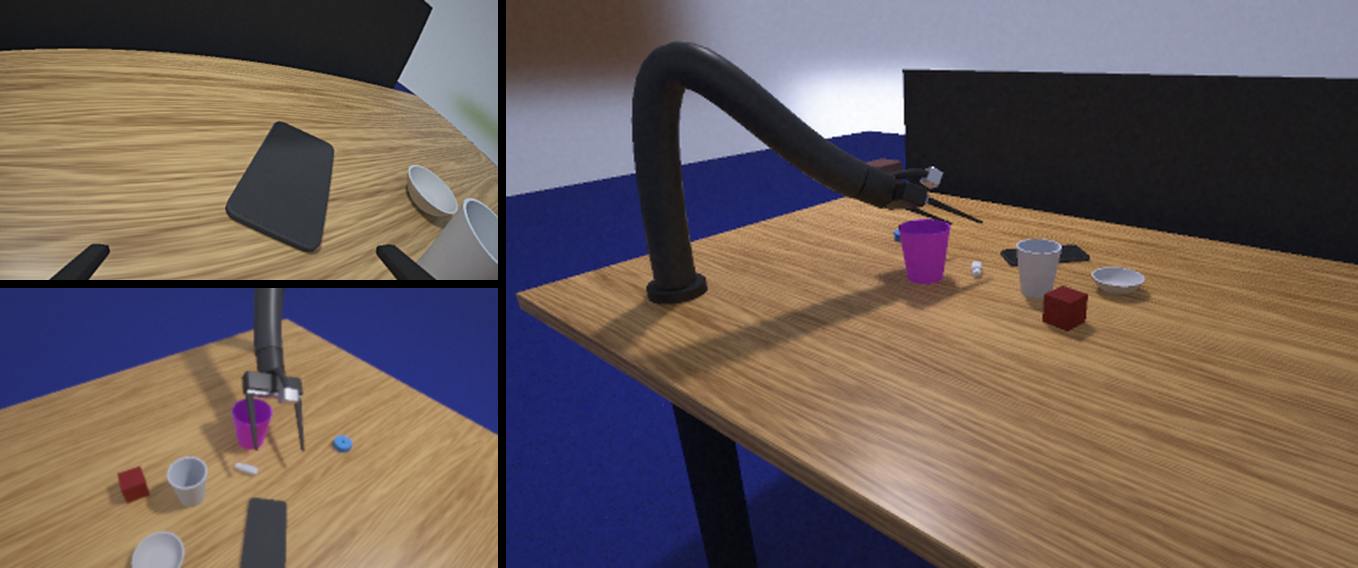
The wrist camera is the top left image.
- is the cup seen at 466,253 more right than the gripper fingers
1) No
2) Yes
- 2
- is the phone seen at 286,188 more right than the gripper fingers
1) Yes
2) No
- 1
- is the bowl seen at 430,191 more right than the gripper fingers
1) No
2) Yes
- 2
